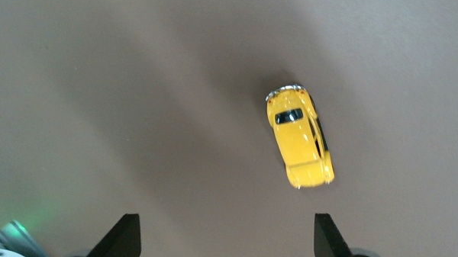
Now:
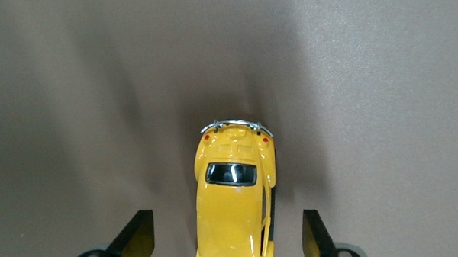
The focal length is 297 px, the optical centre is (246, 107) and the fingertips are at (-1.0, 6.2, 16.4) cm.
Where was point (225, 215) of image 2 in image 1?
[293, 139]
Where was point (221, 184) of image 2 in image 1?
[285, 123]
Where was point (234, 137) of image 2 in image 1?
[285, 97]
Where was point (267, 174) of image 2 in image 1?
[309, 111]
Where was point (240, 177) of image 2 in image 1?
[294, 116]
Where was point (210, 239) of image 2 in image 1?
[289, 155]
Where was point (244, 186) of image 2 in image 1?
[298, 121]
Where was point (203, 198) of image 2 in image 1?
[278, 134]
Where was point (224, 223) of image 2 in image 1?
[293, 144]
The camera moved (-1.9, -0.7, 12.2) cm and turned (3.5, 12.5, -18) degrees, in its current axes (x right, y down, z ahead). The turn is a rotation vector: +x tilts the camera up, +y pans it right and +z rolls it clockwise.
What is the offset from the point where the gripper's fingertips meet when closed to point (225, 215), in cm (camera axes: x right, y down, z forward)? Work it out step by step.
Match in image 1: (293, 139)
Lens distortion: small
Without the rotation = (293, 139) rotated by (-3.5, -12.5, 18) degrees = (214, 160)
Disparity in y = 160 - 215 = -55 px
Pixels from centre = 160 - 107 = 53 px
Depth = (focal length × move down - pixels from centre × move ahead) / disparity = (297 × (-0.7) - 53 × 12.2) / (-55) = (-207.9 - 646.6) / (-55) = -854.5 / (-55) = 15.5 cm
Right of the camera = (x - centre x) × depth / focal length = (225 - 246) × 15.5 / 297 = -1.1 cm
Down from the camera = (y - centre y) × depth / focal length = (215 - 107) × 15.5 / 297 = 5.6 cm
Offset = (right, down, depth) - fingertips = (-1.1, 5.6, 15.5) - (-1.0, 6.2, 16.4) = (-0.1, -0.6, -0.9) cm
Would the fingertips close on that exact spot? yes
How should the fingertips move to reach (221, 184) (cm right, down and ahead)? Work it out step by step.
Match in image 1: (285, 123)
Lens distortion: small
Without the rotation = (285, 123) rotated by (-3.5, -12.5, 18) degrees = (211, 142)
Disparity in y = 142 - 184 = -42 px
Pixels from centre = 142 - 107 = 35 px
Depth = (focal length × move down - pixels from centre × move ahead) / disparity = (297 × (-0.7) - 35 × 12.2) / (-42) = (-207.9 - 427) / (-42) = -634.9 / (-42) = 15.1 cm
Right of the camera = (x - centre x) × depth / focal length = (221 - 246) × 15.1 / 297 = -1.3 cm
Down from the camera = (y - centre y) × depth / focal length = (184 - 107) × 15.1 / 297 = 3.9 cm
Offset = (right, down, depth) - fingertips = (-1.3, 3.9, 15.1) - (-1.0, 6.2, 16.4) = (-0.3, -2.3, -1.3) cm
Would the fingertips close on that exact spot? no
